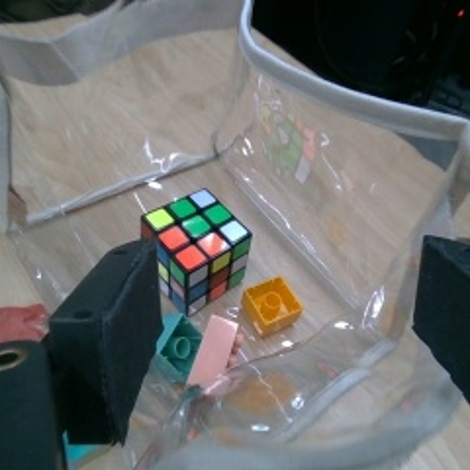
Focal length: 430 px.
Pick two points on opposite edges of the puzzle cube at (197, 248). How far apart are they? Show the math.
Real span: about 7.3 cm
Opposite edges: (168, 204), (224, 289)
Apparent span = sqrt((224 - 168)^2 + (289 - 204)^2) = 102 px
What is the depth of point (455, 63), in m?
1.952
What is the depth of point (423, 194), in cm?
43.7
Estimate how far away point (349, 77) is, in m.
1.671
